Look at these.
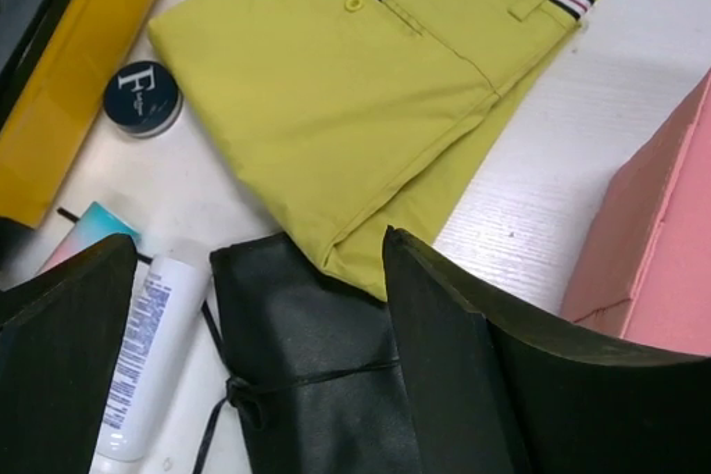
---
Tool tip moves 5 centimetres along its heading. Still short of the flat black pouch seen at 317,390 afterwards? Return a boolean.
False

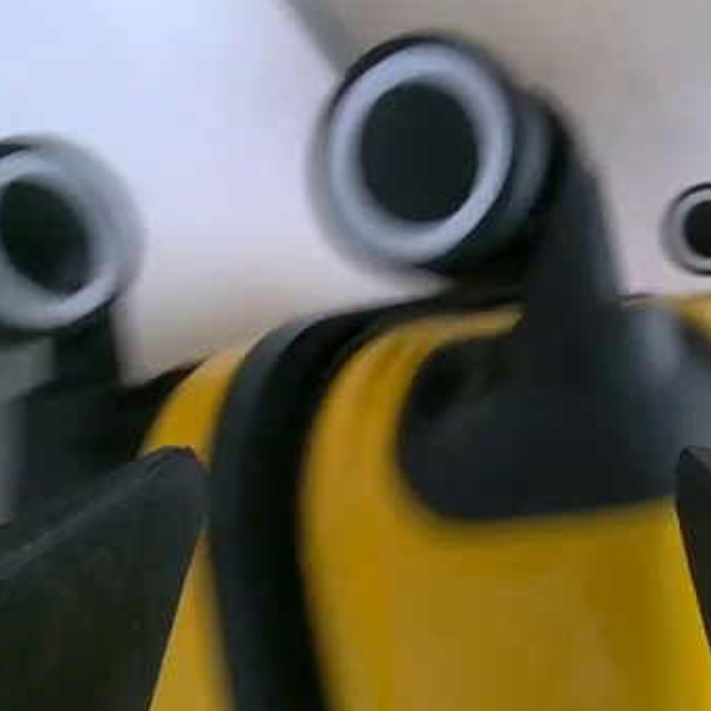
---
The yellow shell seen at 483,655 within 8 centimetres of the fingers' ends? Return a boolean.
True

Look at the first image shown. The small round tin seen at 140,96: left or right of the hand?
Left.

